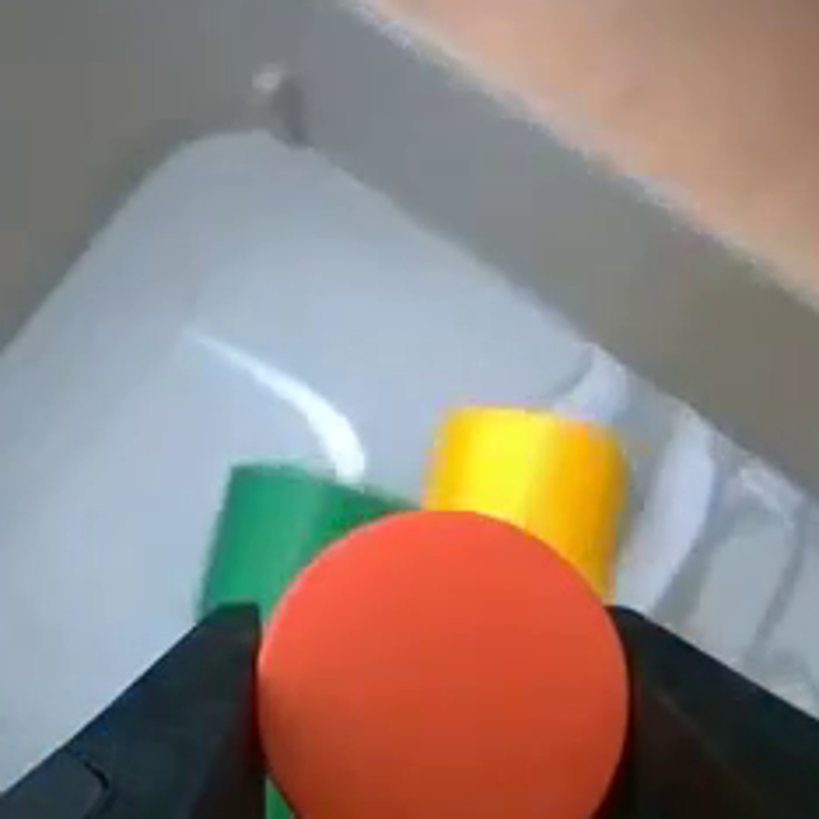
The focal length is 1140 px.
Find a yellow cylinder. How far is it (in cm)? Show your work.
Location: (530, 467)
Edges: (441, 430), (616, 519)
Apparent size = √((616 - 441)² + (519 - 430)²) = 196 px
Actual size ≈ 2.8 cm
Distance = focal length × actual size / apparent size = 1140 × 2.8 / 196 = 16.3 cm
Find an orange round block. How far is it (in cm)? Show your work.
Location: (442, 663)
Edges: (260, 700), (624, 700)
Apparent size = 624 - 260 = 364 px
Actual size ≈ 2.8 cm
Distance = focal length × actual size / apparent size = 1140 × 2.8 / 364 = 8.8 cm
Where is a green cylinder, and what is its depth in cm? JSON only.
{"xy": [288, 509], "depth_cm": 15.8}
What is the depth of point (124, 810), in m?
0.069
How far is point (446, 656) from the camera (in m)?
0.088
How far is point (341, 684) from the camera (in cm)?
8.8
